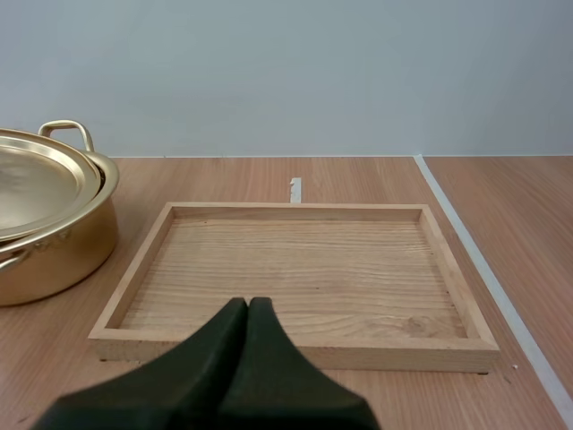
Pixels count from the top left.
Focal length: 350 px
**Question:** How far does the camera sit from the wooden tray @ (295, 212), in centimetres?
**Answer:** approx. 34.3 centimetres

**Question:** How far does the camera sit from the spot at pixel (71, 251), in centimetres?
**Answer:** approx. 27.2 centimetres

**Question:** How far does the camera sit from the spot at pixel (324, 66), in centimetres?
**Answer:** approx. 40.4 centimetres

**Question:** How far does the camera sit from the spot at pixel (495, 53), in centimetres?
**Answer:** approx. 38.7 centimetres

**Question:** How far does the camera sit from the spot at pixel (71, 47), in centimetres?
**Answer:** approx. 40.1 centimetres

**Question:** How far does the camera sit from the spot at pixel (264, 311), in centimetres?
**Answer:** approx. 10.5 centimetres

